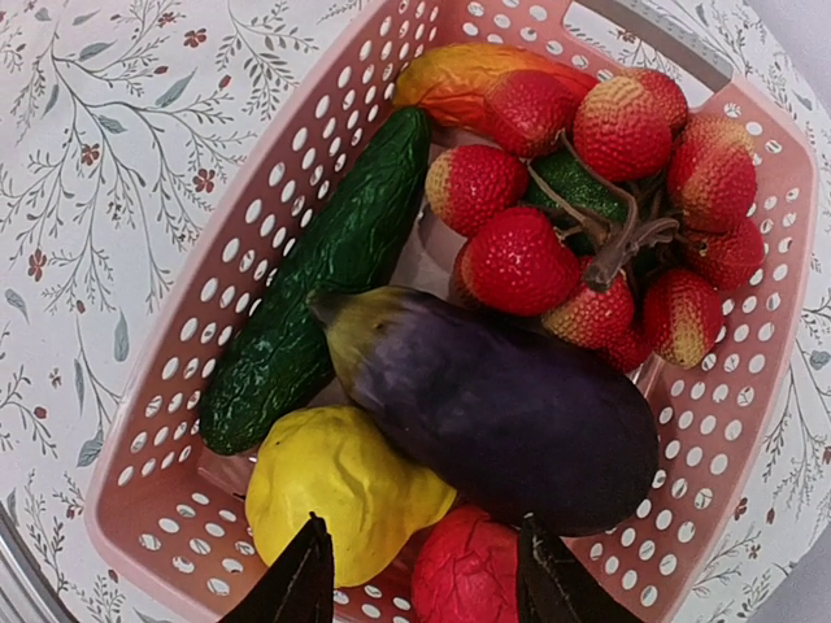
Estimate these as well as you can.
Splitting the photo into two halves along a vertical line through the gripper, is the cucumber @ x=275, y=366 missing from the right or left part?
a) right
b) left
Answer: a)
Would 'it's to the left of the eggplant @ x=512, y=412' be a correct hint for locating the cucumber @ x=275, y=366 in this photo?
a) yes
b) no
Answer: a)
